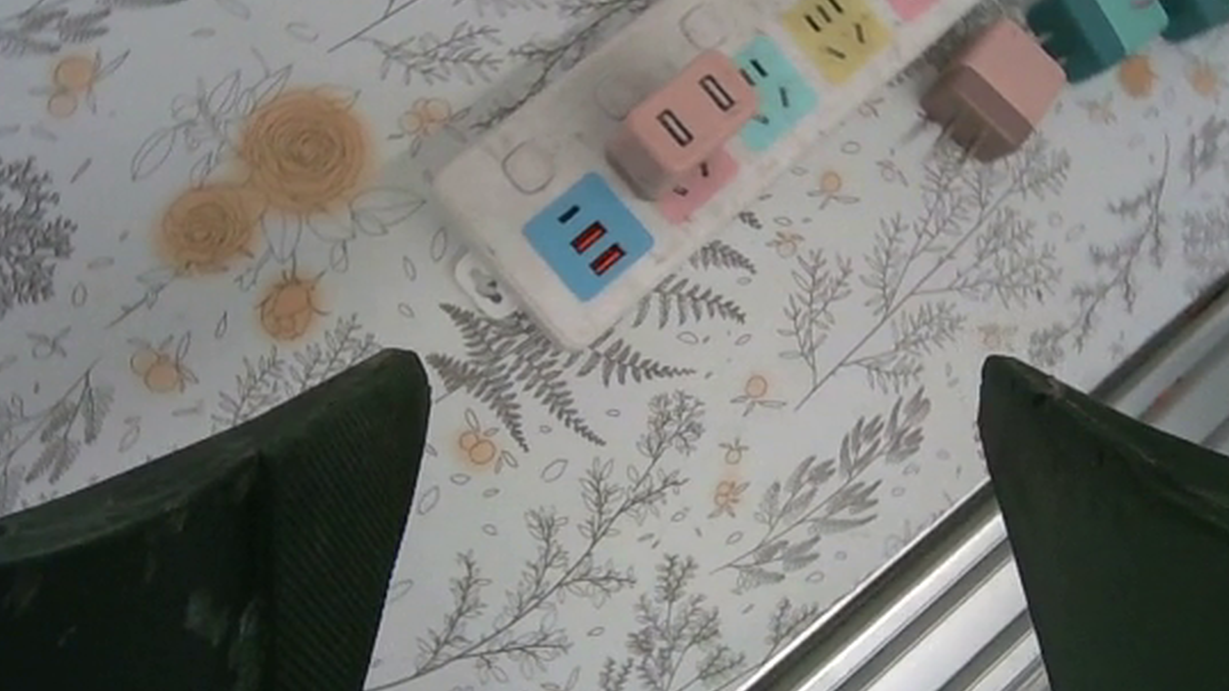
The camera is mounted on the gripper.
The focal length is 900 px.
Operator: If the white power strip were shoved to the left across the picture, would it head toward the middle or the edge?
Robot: The middle
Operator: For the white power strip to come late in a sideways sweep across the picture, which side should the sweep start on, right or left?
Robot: Left
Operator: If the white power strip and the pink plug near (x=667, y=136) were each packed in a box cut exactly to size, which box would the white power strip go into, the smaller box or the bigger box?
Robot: The bigger box
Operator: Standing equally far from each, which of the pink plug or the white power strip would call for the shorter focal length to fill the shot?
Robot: The white power strip
